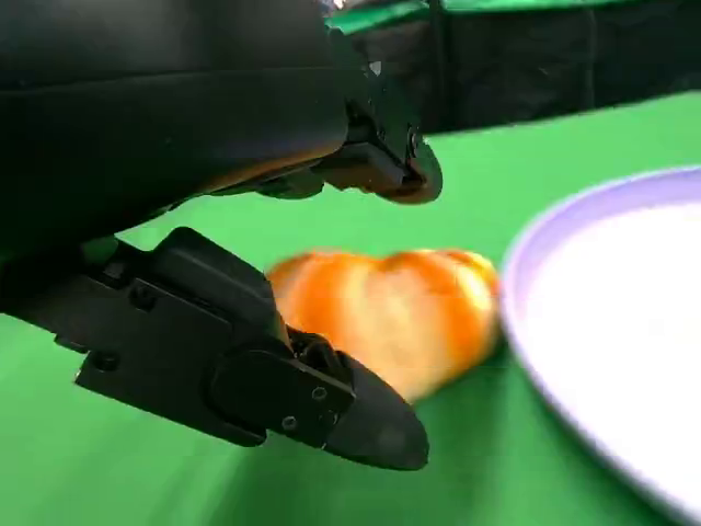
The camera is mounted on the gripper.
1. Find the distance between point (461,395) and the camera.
Approximately 0.150m.
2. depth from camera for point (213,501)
It's roughly 0.137m from the lens.
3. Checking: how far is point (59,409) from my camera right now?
It's 0.195m away.
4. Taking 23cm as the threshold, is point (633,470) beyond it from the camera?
no
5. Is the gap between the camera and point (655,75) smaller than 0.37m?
no
